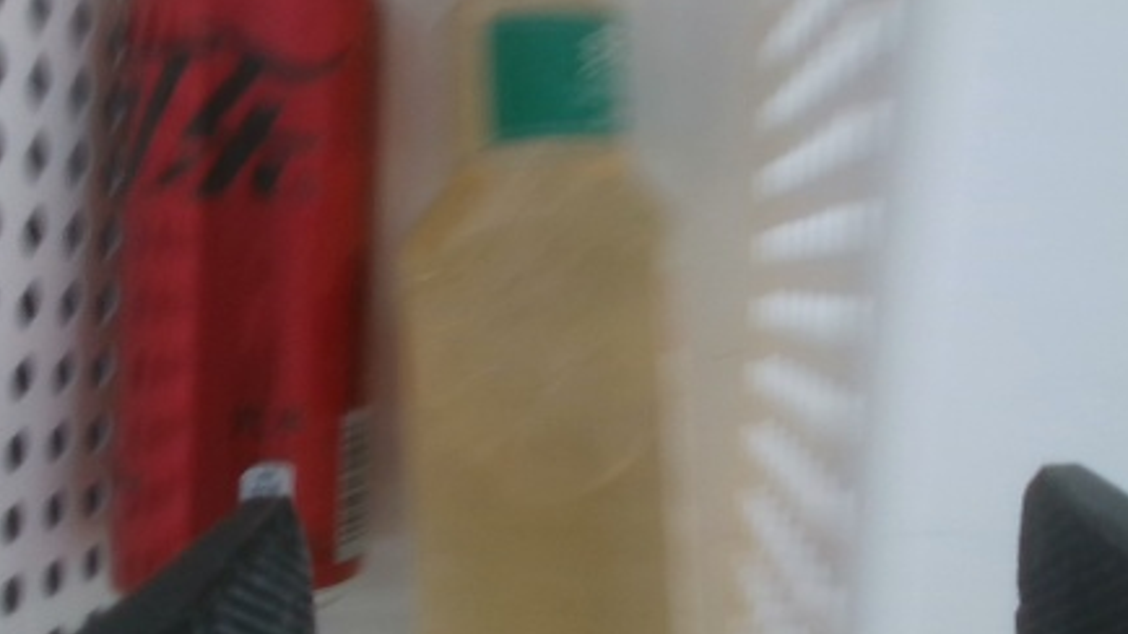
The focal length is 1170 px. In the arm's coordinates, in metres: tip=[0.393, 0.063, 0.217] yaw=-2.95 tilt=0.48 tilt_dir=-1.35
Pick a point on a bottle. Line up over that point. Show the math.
Bottle: pixel (531, 255)
Spot straight below the gripper: (684, 456)
Gap right in the image: about -0.028 m
Gap up in the image: about 0.045 m
Image right, in the arm's axes = (cos(yaw), sin(yaw)) = (cos(-2.95), sin(-2.95)) = (-0.982, -0.190)
Image up, in the arm's axes = (-sin(yaw), cos(yaw)) = (0.190, -0.982)
Move = gap right * image right + gap up * image up = -0.028 * (-0.982, -0.190) + 0.045 * (0.190, -0.982) = (0.036, -0.039) m
Target = tip + move = (0.393, 0.063) + (0.036, -0.039) = (0.429, 0.024) m
Distance to move = sqrt(0.036^2 + (-0.039)^2) = 0.053 m
Lined up before moving (within 0.02 m)? 0.053 >= 0.02, so no
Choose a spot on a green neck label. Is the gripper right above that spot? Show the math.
Green neck label: pixel (554, 92)
Spot straight below the gripper: (684, 456)
Gap right in the image: about -0.022 m
Gap up in the image: about 0.079 m
Image right, in the arm's axes = (cos(yaw), sin(yaw)) = (cos(-2.95), sin(-2.95)) = (-0.982, -0.190)
Image up, in the arm's axes = (-sin(yaw), cos(yaw)) = (0.190, -0.982)
Move = gap right * image right + gap up * image up = -0.022 * (-0.982, -0.190) + 0.079 * (0.190, -0.982) = (0.037, -0.073) m
Target = tip + move = (0.393, 0.063) + (0.037, -0.073) = (0.430, -0.010) m
Distance to move = sqrt(0.037^2 + (-0.073)^2) = 0.082 m
Lined up (within 0.02 m)? 0.082 >= 0.02, so no
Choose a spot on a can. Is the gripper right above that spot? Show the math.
Can: pixel (243, 110)
Spot straight below the gripper: (684, 456)
Gap right in the image: about -0.081 m
Gap up in the image: about 0.074 m
Image right, in the arm's axes = (cos(yaw), sin(yaw)) = (cos(-2.95), sin(-2.95)) = (-0.982, -0.190)
Image up, in the arm's axes = (-sin(yaw), cos(yaw)) = (0.190, -0.982)
Move = gap right * image right + gap up * image up = -0.081 * (-0.982, -0.190) + 0.074 * (0.190, -0.982) = (0.094, -0.057) m
Target = tip + move = (0.393, 0.063) + (0.094, -0.057) = (0.487, 0.006) m
Distance to move = sqrt(0.094^2 + (-0.057)^2) = 0.110 m
Lined up (within 0.02 m)? 0.110 >= 0.02, so no
